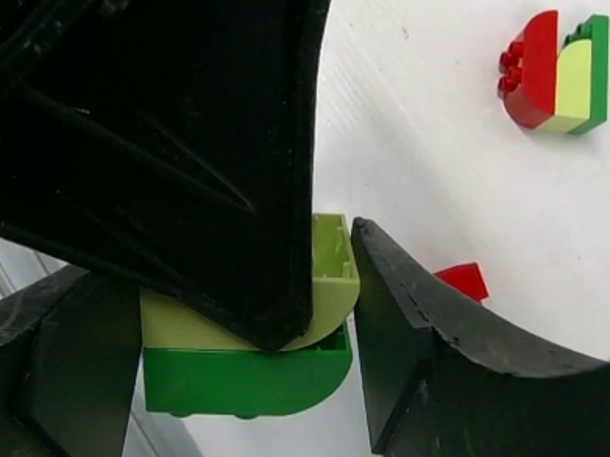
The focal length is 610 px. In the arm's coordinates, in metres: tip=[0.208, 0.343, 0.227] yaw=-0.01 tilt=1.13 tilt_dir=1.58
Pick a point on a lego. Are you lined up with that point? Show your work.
Lego: pixel (526, 88)
Where the gripper would land if lowered straight down: (250, 233)
Gap right in the picture ≈ 0.138 m
Gap up in the picture ≈ 0.103 m
Picture right, in the arm's axes = (cos(yaw), sin(yaw)) = (cos(-0.01), sin(-0.01)) = (1.000, -0.010)
Picture up, in the arm's axes = (-sin(yaw), cos(yaw)) = (0.010, 1.000)
Move = gap right × picture right + gap up × picture up = 0.138 × (1.000, -0.010) + 0.103 × (0.010, 1.000) = (0.139, 0.102) m
Target = tip + move = (0.208, 0.343) + (0.139, 0.102) = (0.347, 0.445) m
Distance to move = √(0.139² + 0.102²) = 0.172 m
Lined up (within 0.02 m)? 0.172 ≥ 0.02, so no
